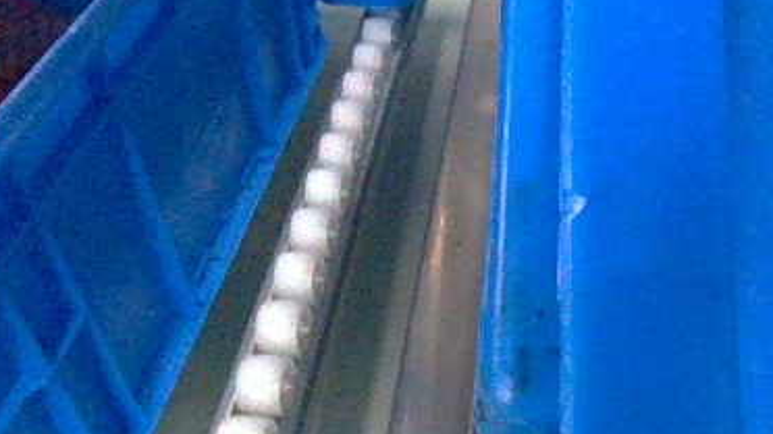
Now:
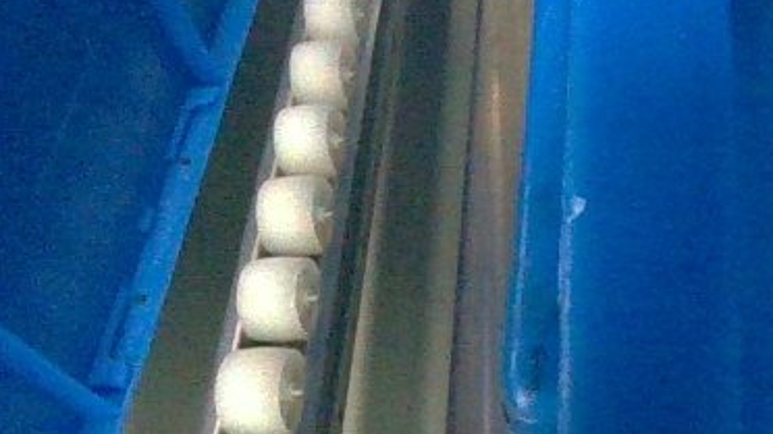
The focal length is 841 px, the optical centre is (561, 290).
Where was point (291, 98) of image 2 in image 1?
[308, 184]
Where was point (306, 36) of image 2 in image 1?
[321, 149]
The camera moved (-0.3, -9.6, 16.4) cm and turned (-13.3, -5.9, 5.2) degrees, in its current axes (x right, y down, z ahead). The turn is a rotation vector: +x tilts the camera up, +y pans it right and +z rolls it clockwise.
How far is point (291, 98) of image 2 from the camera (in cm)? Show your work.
In image 1: (308, 184)
Lens distortion: small
Corrected for the turn = (308, 184) rotated by (13.3, 5.9, -5.2) degrees = (371, 3)
Shift in y = 3 - 98 = -95 px
Pixels from centre = 3 - 290 = -287 px
Depth = (focal length * move down - pixels from centre * move ahead) / shift = (841 * (-9.6) - (-287) * 16.4) / (-95) = (-8073.6 - (-4706.8)) / (-95) = -3366.8 / (-95) = 35.4 cm
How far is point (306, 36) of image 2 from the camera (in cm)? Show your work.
In image 1: (321, 149)
Lens distortion: small
Corrected for the turn = (321, 149) rotated by (13.3, 5.9, -5.2) degrees = (379, -37)
Shift in x = 379 - 306 = 73 px
Pixels from centre = 379 - 561 = -182 px
Depth = (focal length * move right - pixels from centre * move ahead) / shift = (841 * (-0.3) - (-182) * 16.4) / 73 = (-252.3 - (-2984.8)) / 73 = 2732.5 / 73 = 37.4 cm
